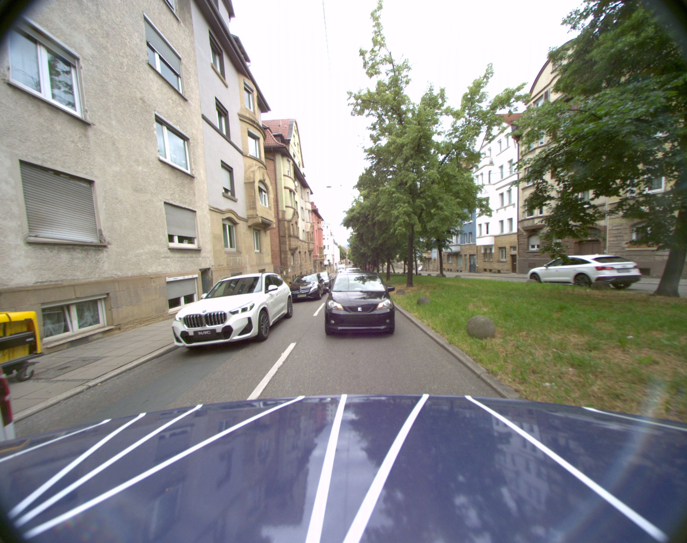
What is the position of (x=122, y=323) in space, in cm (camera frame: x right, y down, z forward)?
(-640, 142, 692)

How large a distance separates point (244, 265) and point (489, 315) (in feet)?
44.8

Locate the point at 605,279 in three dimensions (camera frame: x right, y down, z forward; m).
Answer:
(10.87, 0.21, 10.06)

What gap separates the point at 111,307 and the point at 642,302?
1401cm

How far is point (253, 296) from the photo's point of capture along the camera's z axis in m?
7.07

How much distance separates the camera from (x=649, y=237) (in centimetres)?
557

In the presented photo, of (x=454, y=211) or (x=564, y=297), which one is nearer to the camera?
(x=564, y=297)

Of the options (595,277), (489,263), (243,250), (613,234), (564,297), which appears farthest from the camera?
(489,263)

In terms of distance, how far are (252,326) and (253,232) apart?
13676 mm

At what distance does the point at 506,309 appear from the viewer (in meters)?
6.42

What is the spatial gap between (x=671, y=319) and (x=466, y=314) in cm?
335

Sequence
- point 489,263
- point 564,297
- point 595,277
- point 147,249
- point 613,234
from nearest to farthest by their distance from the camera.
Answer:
point 564,297 < point 147,249 < point 595,277 < point 613,234 < point 489,263

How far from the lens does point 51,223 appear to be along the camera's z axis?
18.2 feet

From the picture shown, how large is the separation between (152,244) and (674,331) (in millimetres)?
12775

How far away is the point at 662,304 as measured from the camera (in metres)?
5.79

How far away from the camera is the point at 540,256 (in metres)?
8.46

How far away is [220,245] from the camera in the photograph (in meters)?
12.5

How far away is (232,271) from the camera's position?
529 inches

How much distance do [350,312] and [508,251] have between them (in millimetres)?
29647

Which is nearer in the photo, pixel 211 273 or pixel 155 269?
pixel 155 269

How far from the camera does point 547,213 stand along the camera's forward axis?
8348mm

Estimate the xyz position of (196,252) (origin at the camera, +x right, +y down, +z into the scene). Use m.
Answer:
(-6.49, -0.94, 10.54)

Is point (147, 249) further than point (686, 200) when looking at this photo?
Yes
